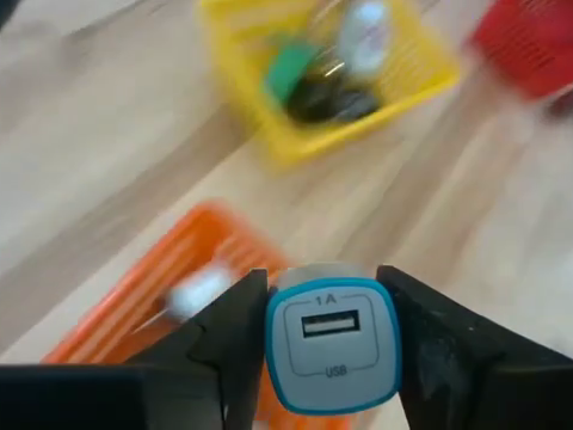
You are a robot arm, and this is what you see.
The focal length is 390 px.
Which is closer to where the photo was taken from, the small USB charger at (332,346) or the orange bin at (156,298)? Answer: The small USB charger is closest.
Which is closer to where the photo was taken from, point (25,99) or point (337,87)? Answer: Point (25,99) is closest.
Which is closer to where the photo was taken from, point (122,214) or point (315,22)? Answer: Point (122,214) is closest.
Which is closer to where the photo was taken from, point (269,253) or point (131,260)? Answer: Point (269,253) is closest.
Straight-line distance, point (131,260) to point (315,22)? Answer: It's about 20.5 centimetres.
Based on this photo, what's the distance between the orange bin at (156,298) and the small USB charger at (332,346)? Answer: The distance is about 12.4 centimetres.
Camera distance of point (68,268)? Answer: 20.5 centimetres or so.
